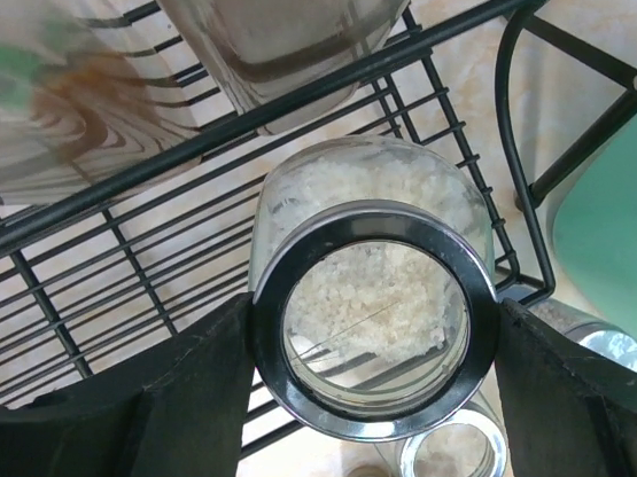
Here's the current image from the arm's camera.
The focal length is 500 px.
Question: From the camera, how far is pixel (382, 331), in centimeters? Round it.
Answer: Depth: 14 cm.

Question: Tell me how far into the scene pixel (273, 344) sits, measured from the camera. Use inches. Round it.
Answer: Looks like 5 in.

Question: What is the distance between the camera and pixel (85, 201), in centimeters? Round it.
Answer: The depth is 13 cm.

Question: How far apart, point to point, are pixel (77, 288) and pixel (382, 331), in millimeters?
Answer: My estimate is 300 mm.

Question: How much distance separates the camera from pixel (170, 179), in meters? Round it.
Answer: 0.37 m or so.

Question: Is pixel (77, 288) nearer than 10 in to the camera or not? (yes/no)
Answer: no

